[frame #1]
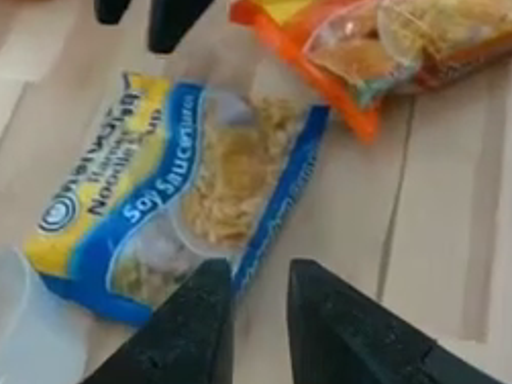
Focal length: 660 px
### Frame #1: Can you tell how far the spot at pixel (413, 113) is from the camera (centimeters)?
34.0 centimeters

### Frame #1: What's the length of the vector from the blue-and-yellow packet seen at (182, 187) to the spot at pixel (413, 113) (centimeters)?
12.4 centimeters

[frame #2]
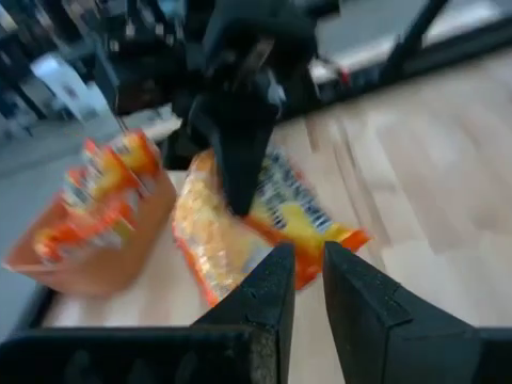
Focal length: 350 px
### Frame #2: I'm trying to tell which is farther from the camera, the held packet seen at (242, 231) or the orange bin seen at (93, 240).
The orange bin

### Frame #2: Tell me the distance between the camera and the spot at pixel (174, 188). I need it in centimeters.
51.2 centimeters

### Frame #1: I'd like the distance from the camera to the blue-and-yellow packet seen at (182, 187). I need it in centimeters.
30.5 centimeters

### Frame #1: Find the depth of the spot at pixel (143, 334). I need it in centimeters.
7.7 centimeters

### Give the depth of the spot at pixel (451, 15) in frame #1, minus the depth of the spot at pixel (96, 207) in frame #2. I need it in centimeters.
-9.6 centimeters

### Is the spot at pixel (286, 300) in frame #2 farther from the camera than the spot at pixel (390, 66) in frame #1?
No

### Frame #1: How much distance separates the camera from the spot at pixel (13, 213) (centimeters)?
34.9 centimeters

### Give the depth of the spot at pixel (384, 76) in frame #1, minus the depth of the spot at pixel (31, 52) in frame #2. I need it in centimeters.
-358.2 centimeters

